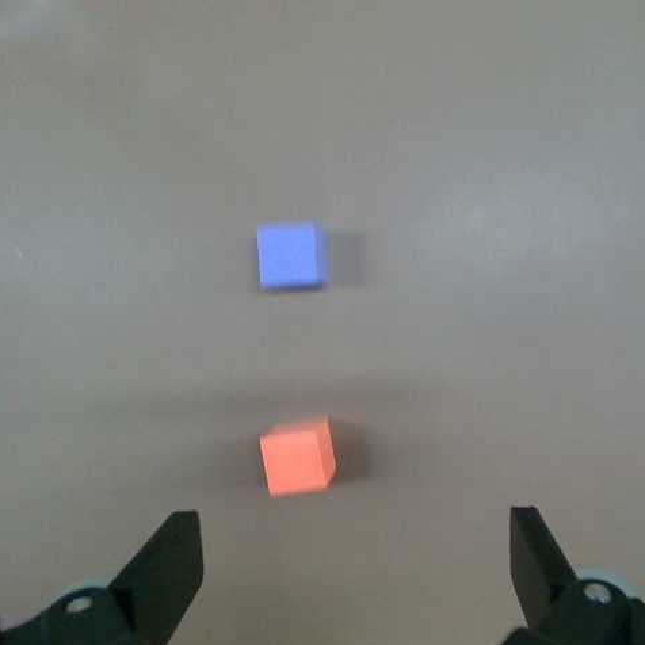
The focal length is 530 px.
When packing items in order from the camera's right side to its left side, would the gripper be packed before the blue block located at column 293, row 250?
Yes

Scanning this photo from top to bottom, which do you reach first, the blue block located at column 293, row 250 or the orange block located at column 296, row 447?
The blue block

